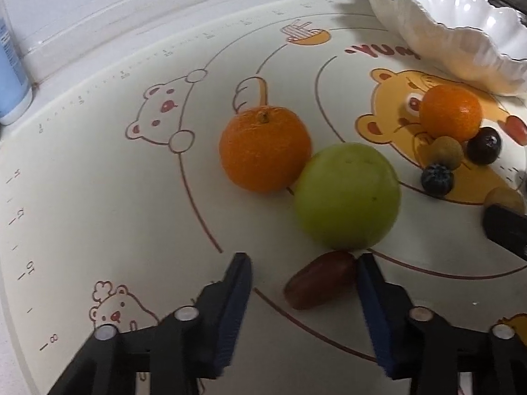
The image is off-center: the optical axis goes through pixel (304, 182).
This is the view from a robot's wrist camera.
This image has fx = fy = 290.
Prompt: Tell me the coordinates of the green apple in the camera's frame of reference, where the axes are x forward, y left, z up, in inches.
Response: (4.3, -0.7, -0.1)

